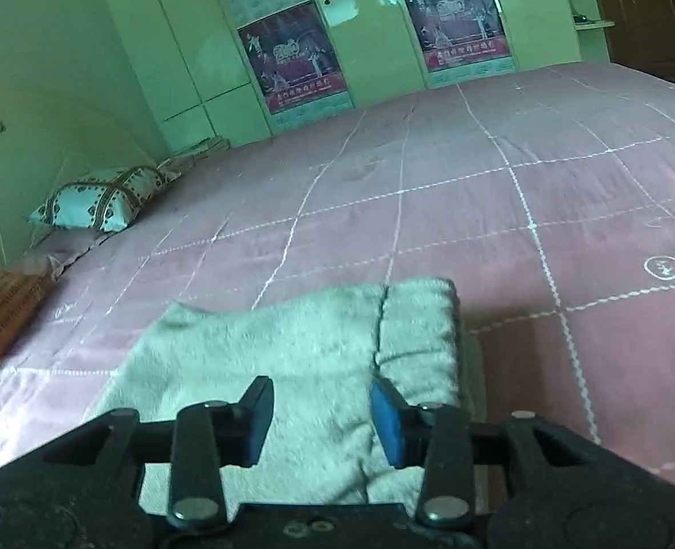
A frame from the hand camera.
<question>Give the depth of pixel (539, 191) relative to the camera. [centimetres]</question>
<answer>39.6 cm</answer>
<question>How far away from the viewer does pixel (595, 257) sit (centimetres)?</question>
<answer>27.1 cm</answer>
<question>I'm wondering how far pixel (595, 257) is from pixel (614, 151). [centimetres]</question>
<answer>24.1 cm</answer>
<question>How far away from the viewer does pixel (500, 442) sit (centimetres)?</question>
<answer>8.2 cm</answer>
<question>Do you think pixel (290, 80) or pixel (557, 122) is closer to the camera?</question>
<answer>pixel (557, 122)</answer>
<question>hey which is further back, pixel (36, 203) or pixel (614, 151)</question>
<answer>pixel (36, 203)</answer>
